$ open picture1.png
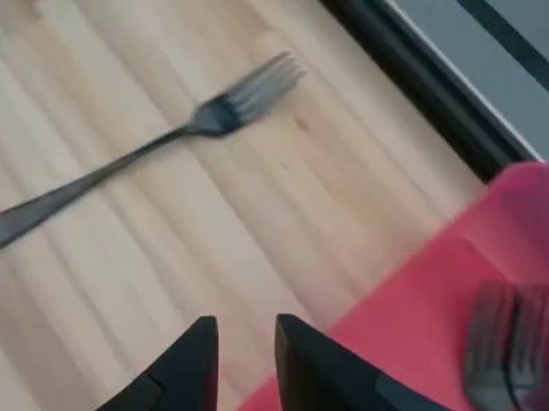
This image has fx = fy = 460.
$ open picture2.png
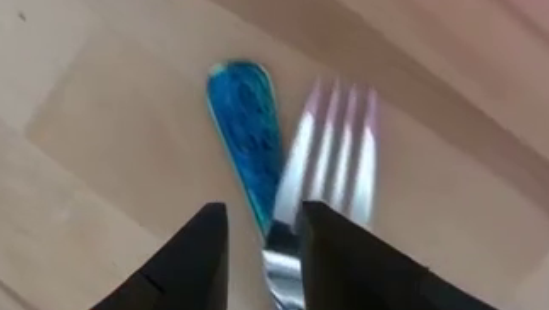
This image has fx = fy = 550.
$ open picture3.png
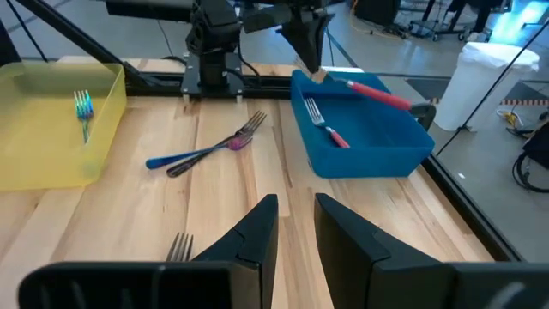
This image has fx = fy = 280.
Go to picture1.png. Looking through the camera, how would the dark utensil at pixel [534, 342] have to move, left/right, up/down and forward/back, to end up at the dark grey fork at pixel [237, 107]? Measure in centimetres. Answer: Left 14.9 cm, then up 13.3 cm, then forward 4.2 cm.
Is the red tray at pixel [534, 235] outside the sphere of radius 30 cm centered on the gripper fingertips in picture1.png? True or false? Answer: False.
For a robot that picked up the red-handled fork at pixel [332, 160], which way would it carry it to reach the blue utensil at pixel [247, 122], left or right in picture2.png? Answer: Left.
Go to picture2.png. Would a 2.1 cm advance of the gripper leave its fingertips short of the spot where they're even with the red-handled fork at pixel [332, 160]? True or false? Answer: True.
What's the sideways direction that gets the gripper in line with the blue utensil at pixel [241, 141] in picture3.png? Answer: Left.
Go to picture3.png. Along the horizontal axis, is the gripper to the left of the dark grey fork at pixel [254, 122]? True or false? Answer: False.
